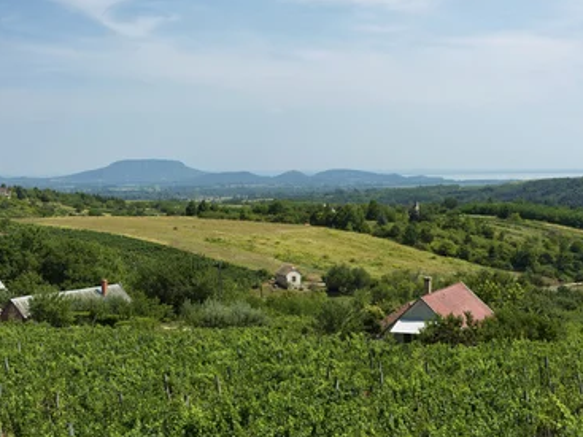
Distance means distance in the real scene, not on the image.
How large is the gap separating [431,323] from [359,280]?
33849mm

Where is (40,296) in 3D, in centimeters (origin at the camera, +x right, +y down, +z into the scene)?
(-1524, 475, 4009)

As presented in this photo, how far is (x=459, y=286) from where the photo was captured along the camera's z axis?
39.8 m

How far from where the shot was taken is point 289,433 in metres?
13.4

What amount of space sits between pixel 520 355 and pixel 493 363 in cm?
259

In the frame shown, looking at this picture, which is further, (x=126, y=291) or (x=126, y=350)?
(x=126, y=291)

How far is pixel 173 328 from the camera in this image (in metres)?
39.3

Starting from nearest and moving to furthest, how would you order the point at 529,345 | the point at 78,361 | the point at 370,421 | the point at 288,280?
the point at 370,421 < the point at 78,361 < the point at 529,345 < the point at 288,280

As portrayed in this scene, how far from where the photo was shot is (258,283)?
64.3m

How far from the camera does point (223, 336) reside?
29.6 metres

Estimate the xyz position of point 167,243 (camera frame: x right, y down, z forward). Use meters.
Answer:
(-14.19, 2.95, 75.25)

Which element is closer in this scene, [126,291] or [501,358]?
[501,358]

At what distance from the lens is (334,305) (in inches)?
1546

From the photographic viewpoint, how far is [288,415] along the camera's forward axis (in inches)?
585

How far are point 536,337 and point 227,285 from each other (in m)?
24.2

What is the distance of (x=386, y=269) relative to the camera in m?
78.1

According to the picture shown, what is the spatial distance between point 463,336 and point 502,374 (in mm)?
10652

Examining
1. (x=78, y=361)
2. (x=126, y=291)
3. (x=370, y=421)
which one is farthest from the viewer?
(x=126, y=291)

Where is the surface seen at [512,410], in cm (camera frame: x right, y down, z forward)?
(532, 464, 1564)

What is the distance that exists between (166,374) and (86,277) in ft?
121

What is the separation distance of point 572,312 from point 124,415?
208 feet

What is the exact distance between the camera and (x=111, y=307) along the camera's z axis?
1671 inches

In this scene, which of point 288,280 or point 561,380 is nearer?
point 561,380
